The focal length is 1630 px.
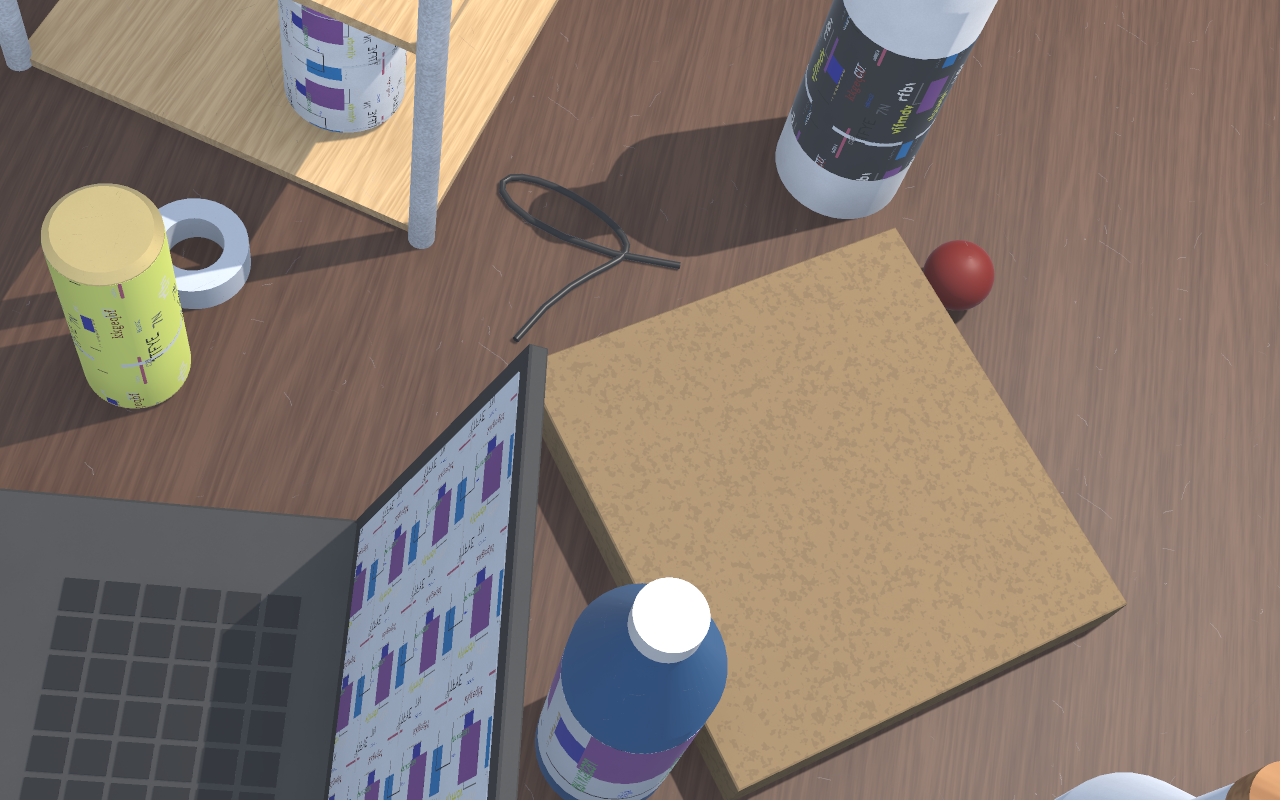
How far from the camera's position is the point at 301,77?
876 millimetres

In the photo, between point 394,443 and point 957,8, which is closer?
point 957,8

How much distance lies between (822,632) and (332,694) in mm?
238

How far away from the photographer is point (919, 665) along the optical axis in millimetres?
803

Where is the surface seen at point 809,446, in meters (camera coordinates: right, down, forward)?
(0.088, 0.024, 0.847)

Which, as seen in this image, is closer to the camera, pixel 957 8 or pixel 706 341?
pixel 957 8

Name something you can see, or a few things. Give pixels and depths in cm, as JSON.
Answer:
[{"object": "ball", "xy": [960, 274], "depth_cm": 90.0}, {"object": "box", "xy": [823, 501], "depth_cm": 83.5}]

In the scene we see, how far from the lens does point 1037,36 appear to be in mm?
1033

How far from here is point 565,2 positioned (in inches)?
38.90

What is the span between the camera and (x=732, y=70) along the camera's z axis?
0.985 meters

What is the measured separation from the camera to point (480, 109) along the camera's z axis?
3.074 feet

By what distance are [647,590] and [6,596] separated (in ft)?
1.102

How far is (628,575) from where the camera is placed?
2.636 ft

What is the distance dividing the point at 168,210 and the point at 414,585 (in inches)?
11.29

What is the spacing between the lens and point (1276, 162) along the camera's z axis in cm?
101.7

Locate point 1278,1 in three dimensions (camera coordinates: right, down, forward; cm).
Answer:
(42.1, -26.3, 107.8)

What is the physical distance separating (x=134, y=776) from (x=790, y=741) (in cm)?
30.3

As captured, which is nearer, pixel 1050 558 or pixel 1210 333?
pixel 1050 558
